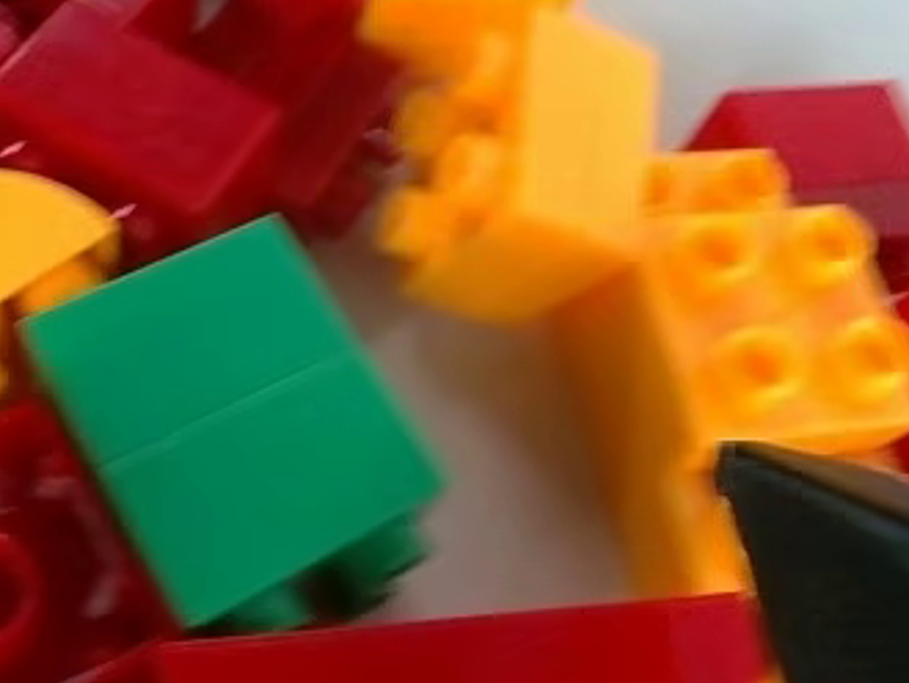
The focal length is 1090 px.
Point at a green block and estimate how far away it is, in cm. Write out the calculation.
Pixel: (238, 419)
Opposite edges: (149, 265), (321, 567)
Span in the image = √((321 − 149)² + (567 − 265)²) = 348 px
Actual span ≈ 3.7 cm
Depth = focal length × actual span ÷ span in the image = 1090 × 3.7 ÷ 348 = 11.6 cm
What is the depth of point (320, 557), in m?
0.11
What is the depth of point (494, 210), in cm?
12.7
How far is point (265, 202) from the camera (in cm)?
14.0
